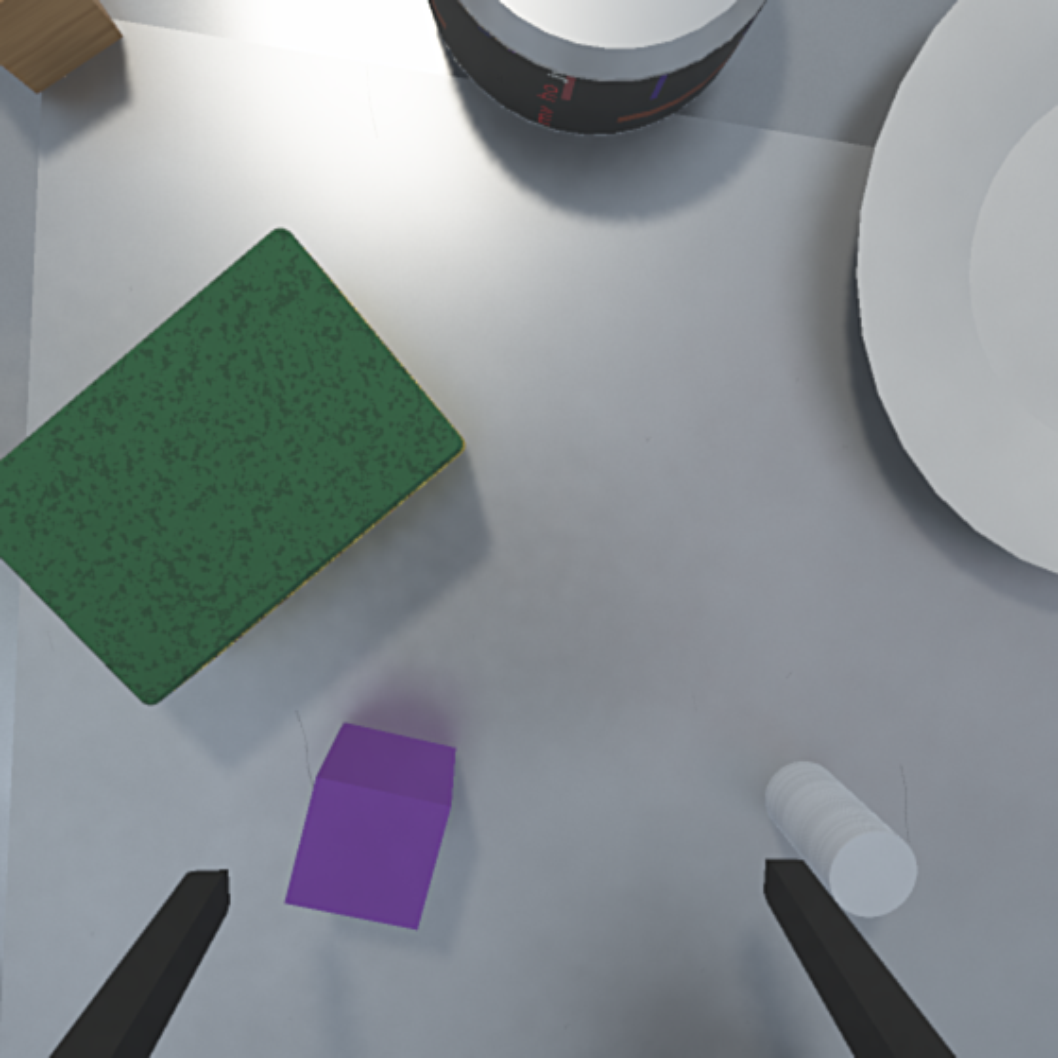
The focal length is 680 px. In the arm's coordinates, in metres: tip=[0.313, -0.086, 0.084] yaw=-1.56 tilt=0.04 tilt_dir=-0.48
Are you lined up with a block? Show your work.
Block: pixel (375, 828)
Spot straight below the gripper: (495, 745)
Error right in the picture ~ -0.029 m
Error up in the picture ~ -0.006 m
Picture right, in the arm's axes = (cos(yaw), sin(yaw)) = (cos(-1.56), sin(-1.56)) = (0.011, -1.000)
Picture up, in the arm's axes = (-sin(yaw), cos(yaw)) = (1.000, 0.011)
Move = error right * picture right + error up * picture up = -0.029 * (0.011, -1.000) + (-0.006) * (1.000, 0.011) = (-0.006, 0.029) m
Target = tip + move = (0.313, -0.086) + (-0.006, 0.029) = (0.307, -0.057) m
Distance to move = sqrt((-0.006)**2 + 0.029**2) = 0.030 m
Lined up (within 0.02 m)? 0.030 >= 0.02, so no
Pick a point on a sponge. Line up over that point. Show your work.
Sponge: pixel (218, 469)
Spot straight below the gripper: (495, 745)
Error right in the picture ~ -0.061 m
Error up in the picture ~ 0.079 m
Picture right, in the arm's axes = (cos(yaw), sin(yaw)) = (cos(-1.56), sin(-1.56)) = (0.011, -1.000)
Picture up, in the arm's axes = (-sin(yaw), cos(yaw)) = (1.000, 0.011)
Move = error right * picture right + error up * picture up = -0.061 * (0.011, -1.000) + 0.079 * (1.000, 0.011) = (0.078, 0.062) m
Target = tip + move = (0.313, -0.086) + (0.078, 0.062) = (0.391, -0.024) m
Distance to move = sqrt(0.078**2 + 0.062**2) = 0.100 m
Lined up to begin with (within 0.02 m)? 0.100 >= 0.02, so no
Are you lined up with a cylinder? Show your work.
Cylinder: pixel (841, 839)
Spot straight below the gripper: (495, 745)
Error right in the picture ~ 0.083 m
Error up in the picture ~ -0.010 m
Picture right, in the arm's axes = (cos(yaw), sin(yaw)) = (cos(-1.56), sin(-1.56)) = (0.011, -1.000)
Picture up, in the arm's axes = (-sin(yaw), cos(yaw)) = (1.000, 0.011)
Move = error right * picture right + error up * picture up = 0.083 * (0.011, -1.000) + (-0.010) * (1.000, 0.011) = (-0.009, -0.083) m
Target = tip + move = (0.313, -0.086) + (-0.009, -0.083) = (0.304, -0.169) m
Distance to move = sqrt((-0.009)**2 + (-0.083)**2) = 0.083 m
Lined up (within 0.02 m)? 0.083 >= 0.02, so no
